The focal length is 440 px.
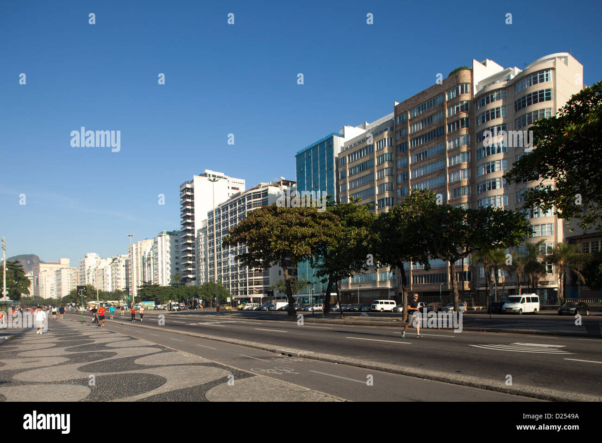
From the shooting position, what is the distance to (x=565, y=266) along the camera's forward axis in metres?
57.2

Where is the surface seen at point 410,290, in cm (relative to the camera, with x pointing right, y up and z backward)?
(1922, -1220, -7712)

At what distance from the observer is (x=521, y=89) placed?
63375 mm

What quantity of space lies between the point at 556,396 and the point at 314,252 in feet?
130

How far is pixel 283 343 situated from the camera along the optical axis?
18312 millimetres

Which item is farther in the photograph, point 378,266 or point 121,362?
point 378,266

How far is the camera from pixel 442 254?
1137 inches

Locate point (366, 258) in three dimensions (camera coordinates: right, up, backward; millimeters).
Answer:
(5305, -3040, -35688)

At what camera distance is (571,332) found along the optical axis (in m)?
18.0

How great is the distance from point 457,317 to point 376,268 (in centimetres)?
1292

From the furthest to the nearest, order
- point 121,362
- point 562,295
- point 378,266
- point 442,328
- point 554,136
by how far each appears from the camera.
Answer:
point 562,295 > point 378,266 > point 442,328 > point 554,136 > point 121,362

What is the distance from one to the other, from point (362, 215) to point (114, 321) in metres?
29.2

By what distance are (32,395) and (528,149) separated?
66.7 m

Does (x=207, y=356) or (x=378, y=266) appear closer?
(x=207, y=356)

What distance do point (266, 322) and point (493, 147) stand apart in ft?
155

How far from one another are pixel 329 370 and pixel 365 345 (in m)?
5.80

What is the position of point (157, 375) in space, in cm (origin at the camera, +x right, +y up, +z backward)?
(-345, -370, -1052)

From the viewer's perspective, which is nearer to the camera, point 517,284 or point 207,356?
point 207,356

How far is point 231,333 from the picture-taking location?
2480 centimetres

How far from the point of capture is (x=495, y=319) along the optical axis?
2881 cm

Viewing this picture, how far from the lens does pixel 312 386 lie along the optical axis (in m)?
9.08

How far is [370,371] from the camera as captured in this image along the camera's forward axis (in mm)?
10742
